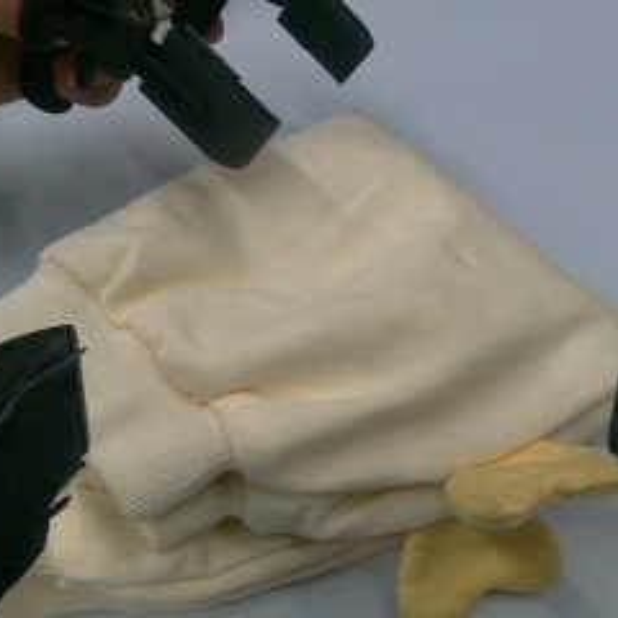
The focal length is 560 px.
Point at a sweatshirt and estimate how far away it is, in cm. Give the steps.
Pixel: (336, 287)
Opposite edges: (201, 169), (348, 560)
Span in pixels = sqrt((348 - 201)**2 + (560 - 169)**2) = 418 px
Physical span ~ 13.5 cm
Depth = focal length * physical span / span in pixels = 560 * 13.5 / 418 = 18.1 cm
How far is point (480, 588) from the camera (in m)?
0.152
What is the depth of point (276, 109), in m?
0.332
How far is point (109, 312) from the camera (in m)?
0.159
